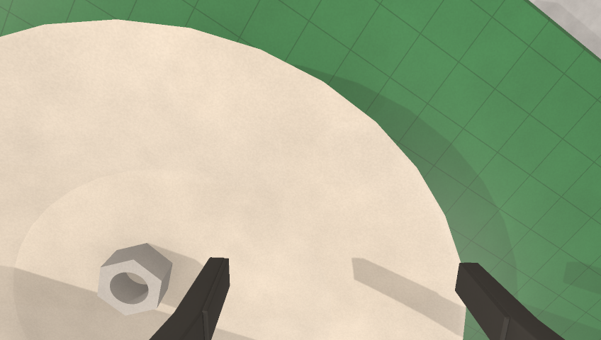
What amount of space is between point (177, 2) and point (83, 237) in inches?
4.31

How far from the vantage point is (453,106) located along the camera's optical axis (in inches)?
5.51

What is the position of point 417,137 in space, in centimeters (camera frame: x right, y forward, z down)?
(4.9, 14.4, -1.4)

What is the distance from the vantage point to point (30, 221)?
0.493 ft

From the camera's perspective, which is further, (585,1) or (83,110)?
(585,1)

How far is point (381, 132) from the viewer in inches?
4.74

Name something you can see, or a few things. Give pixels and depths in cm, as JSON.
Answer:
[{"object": "nut", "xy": [130, 290], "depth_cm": 15.5}, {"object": "plate", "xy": [205, 188], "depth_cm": 14.6}]

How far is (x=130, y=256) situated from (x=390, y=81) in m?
0.13

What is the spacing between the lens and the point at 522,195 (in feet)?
0.50

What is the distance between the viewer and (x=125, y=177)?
0.474 feet

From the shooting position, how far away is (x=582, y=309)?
0.17m

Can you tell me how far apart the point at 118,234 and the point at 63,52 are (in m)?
0.08

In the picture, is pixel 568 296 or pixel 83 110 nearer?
pixel 83 110

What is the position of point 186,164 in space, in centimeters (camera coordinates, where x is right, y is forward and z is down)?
(-4.7, 14.2, -0.2)

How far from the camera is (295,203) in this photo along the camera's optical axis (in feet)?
0.48

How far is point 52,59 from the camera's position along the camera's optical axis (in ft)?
0.38

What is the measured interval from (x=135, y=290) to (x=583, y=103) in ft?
0.69

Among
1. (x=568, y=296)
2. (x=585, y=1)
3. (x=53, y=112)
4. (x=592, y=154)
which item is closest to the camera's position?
(x=53, y=112)
